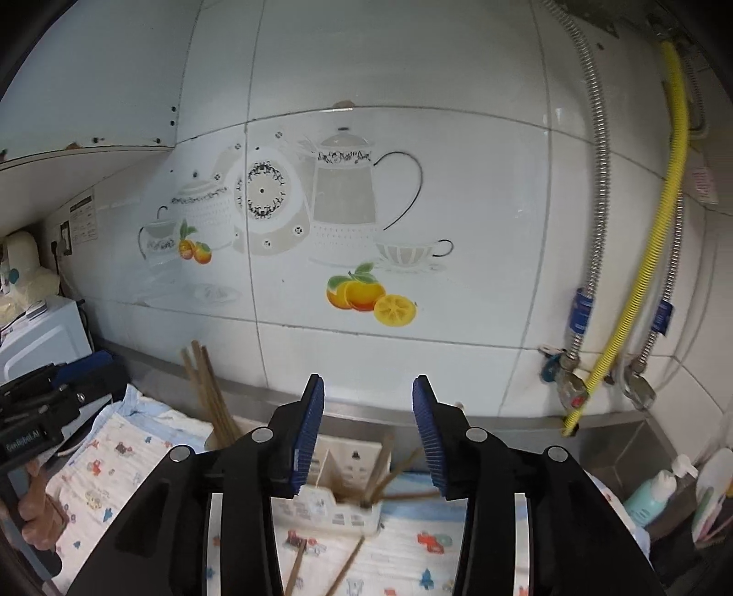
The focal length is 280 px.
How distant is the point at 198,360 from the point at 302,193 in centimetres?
21.0

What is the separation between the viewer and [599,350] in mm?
273

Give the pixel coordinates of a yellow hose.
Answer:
[642, 293]

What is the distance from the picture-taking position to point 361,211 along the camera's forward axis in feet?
0.896

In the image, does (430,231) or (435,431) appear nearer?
(435,431)

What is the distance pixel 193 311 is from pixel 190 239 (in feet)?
0.361

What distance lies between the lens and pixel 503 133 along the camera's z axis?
0.700 ft

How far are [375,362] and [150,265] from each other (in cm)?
38.4

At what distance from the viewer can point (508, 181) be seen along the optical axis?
23.2 centimetres

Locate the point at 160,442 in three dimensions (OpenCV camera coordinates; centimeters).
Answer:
(-37.5, 23.8, 37.3)

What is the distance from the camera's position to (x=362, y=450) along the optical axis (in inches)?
10.78

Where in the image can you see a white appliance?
(36, 339)

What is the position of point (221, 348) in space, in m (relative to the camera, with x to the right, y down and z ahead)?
(-0.217, 0.054, 0.382)

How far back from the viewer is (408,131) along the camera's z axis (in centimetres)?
23.3

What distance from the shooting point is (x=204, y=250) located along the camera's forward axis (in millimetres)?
323

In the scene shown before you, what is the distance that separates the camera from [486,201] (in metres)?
0.245

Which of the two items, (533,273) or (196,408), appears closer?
(533,273)

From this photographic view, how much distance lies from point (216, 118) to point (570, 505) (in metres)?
0.426
